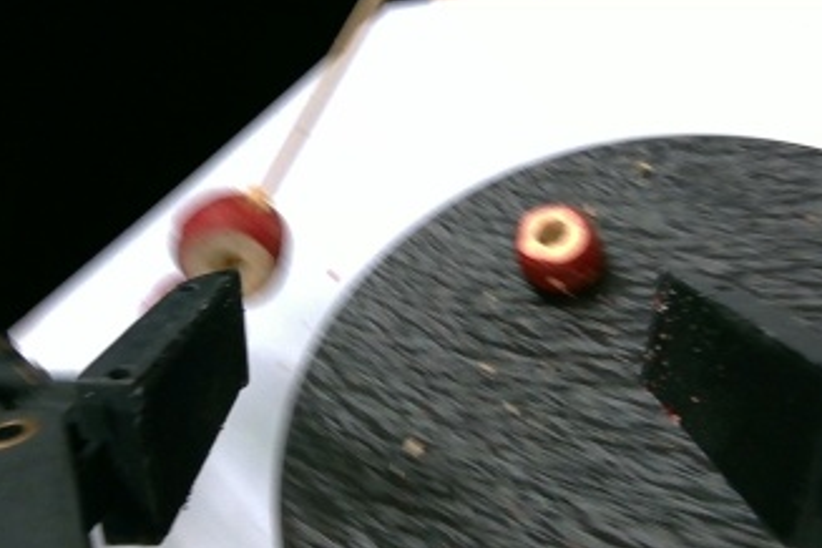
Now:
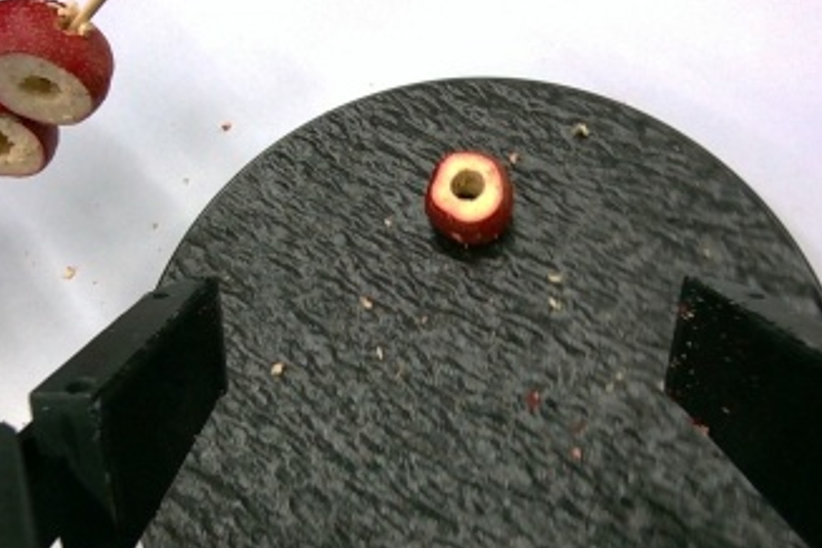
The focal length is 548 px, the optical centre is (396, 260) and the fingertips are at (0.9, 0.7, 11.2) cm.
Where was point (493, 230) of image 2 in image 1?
[588, 266]
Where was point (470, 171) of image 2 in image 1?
[553, 223]
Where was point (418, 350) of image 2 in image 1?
[535, 395]
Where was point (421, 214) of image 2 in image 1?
[523, 274]
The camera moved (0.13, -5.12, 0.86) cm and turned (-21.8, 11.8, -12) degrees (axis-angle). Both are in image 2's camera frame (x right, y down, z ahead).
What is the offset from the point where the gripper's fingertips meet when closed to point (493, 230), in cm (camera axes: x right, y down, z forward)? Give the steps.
In image 1: (588, 266)
Lens distortion: small
With the camera's turn undone = (588, 266) rotated by (21.8, -11.8, 12) degrees = (492, 84)
Parallax in y = 84 - 230 = -146 px
Pixels from centre = 84 - 260 = -176 px
Depth = (focal length × move down - pixels from centre × move ahead) / parallax = (548 × (-5.12) - (-176) × 0.86) / (-146) = (-2805.76 - (-151.36)) / (-146) = -2654.4 / (-146) = 18.2 cm
Right of the camera = (x - centre x) × depth / focal length = (493 - 396) × 18.2 / 548 = 3.2 cm
Down from the camera = (y - centre y) × depth / focal length = (230 - 260) × 18.2 / 548 = -1.0 cm
From the fingertips = (right, down, depth) - fingertips = (3.2, -1.0, 18.2) - (0.9, 0.7, 11.2) = (2.3, -1.7, 7.0) cm
Between the fingers? no
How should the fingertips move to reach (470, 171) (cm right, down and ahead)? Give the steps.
In image 1: (553, 223)
Lens distortion: small
With the camera's turn undone = (553, 223) rotated by (21.8, -11.8, 12) degrees = (472, 29)
Parallax in y = 29 - 171 = -142 px
Pixels from centre = 29 - 260 = -231 px
Depth = (focal length × move down - pixels from centre × move ahead) / parallax = (548 × (-5.12) - (-231) × 0.86) / (-142) = (-2805.76 - (-198.66)) / (-142) = -2607.1 / (-142) = 18.4 cm
Right of the camera = (x - centre x) × depth / focal length = (470 - 396) × 18.4 / 548 = 2.5 cm
Down from the camera = (y - centre y) × depth / focal length = (171 - 260) × 18.4 / 548 = -3.0 cm
From the fingertips = (right, down, depth) - fingertips = (2.5, -3.0, 18.4) - (0.9, 0.7, 11.2) = (1.6, -3.7, 7.2) cm
Between the fingers? no
